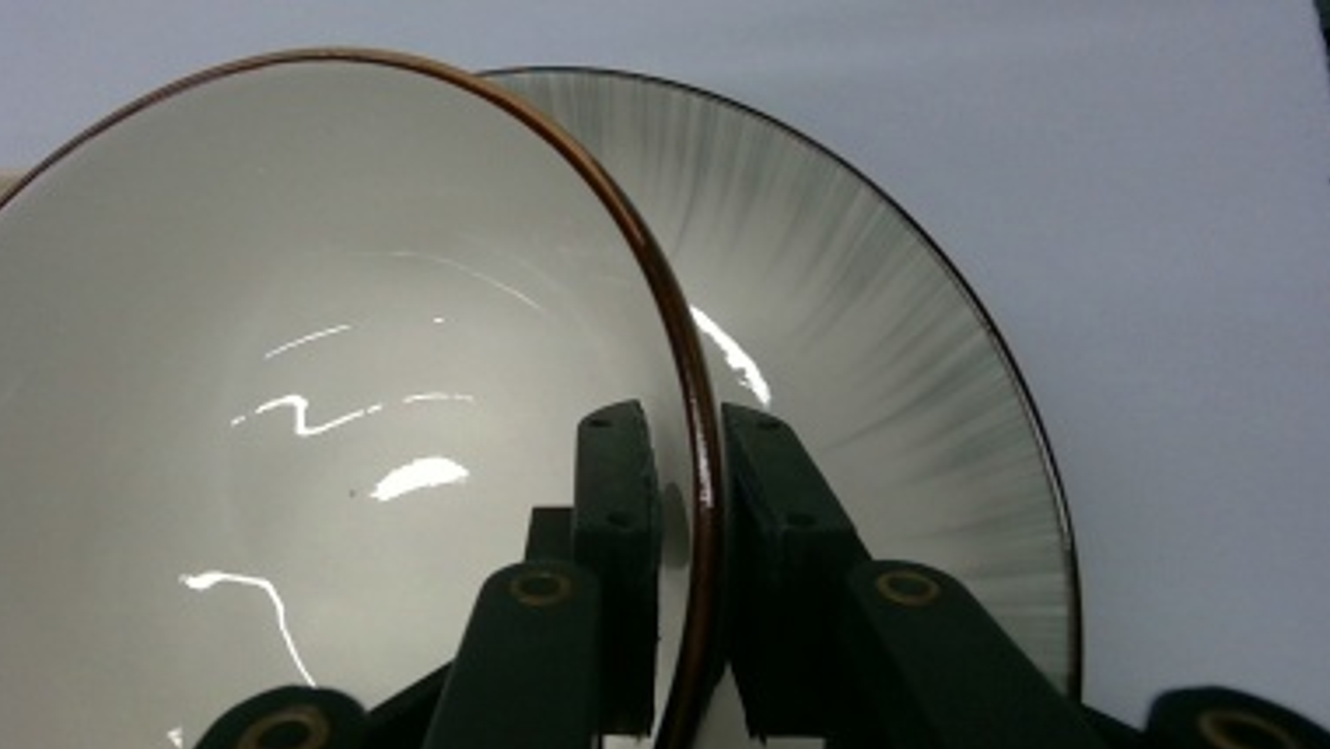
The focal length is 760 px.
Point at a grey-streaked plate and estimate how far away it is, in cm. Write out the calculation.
Pixel: (890, 351)
Endpoints: (584, 71), (1073, 571)
Size in pixels = √((1073 - 584)² + (571 - 71)²) = 699 px
True size ≈ 11.3 cm
Distance from the camera = focal length × true size / size in pixels = 760 × 11.3 / 699 = 12.3 cm
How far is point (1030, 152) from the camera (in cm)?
13.8
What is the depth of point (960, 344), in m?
0.112
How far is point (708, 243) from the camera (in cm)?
13.9
